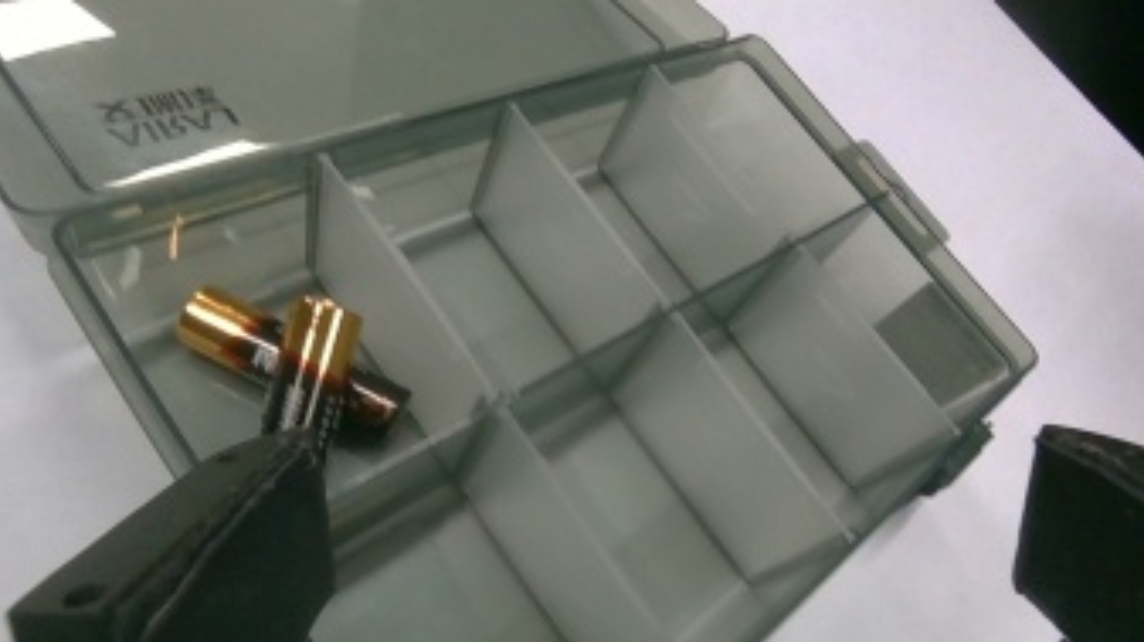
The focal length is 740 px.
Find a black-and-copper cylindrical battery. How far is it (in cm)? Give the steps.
Position in the image: (307, 385)
Edges: (275, 361), (347, 380)
Apparent size = sqrt((347 - 275)**2 + (380 - 361)**2) = 74 px
Physical size ~ 1.4 cm
Depth = focal length * physical size / apparent size = 740 * 1.4 / 74 = 14.0 cm
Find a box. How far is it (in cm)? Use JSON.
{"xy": [694, 229], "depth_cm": 21.4}
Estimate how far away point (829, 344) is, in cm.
19.6
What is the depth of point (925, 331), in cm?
22.6
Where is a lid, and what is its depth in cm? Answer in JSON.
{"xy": [106, 93], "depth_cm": 18.1}
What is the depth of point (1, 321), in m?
0.151
